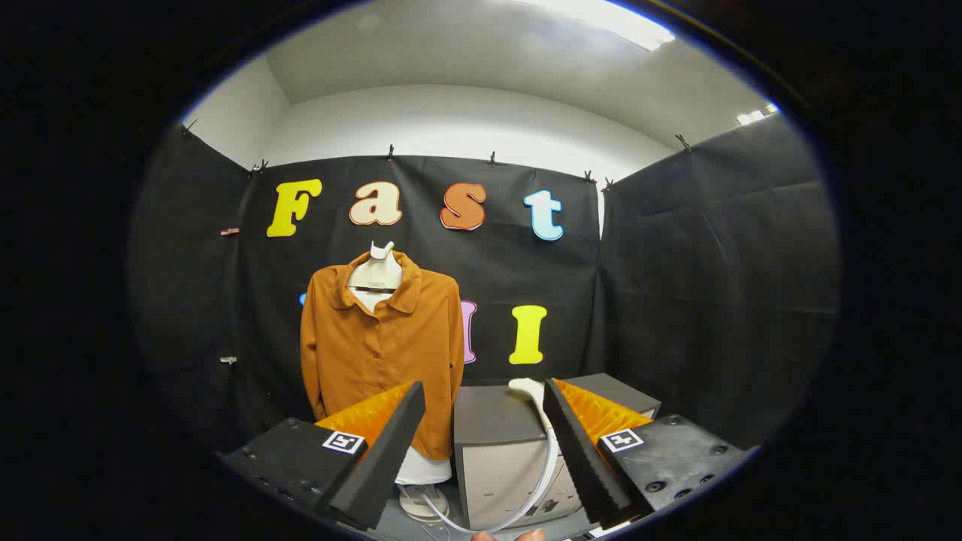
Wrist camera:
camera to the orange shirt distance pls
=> 53.4 cm.
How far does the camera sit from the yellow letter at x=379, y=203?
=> 96.7 cm.
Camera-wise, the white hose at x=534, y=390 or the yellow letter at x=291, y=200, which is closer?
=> The white hose.
